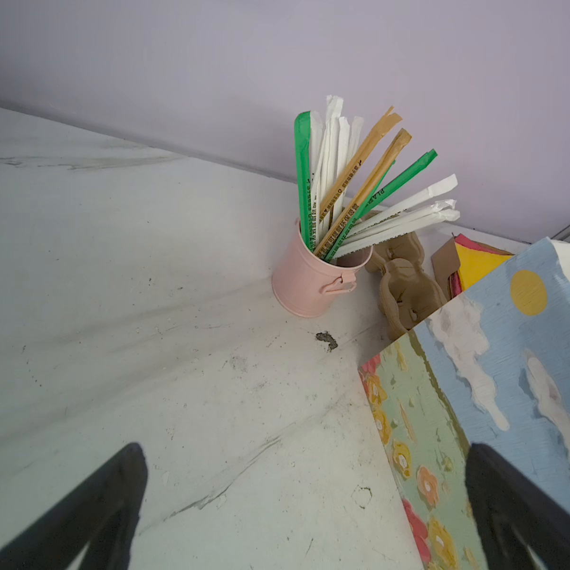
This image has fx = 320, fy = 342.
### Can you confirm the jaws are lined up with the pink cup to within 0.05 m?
no

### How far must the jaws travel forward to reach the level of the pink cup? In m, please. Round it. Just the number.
0.27

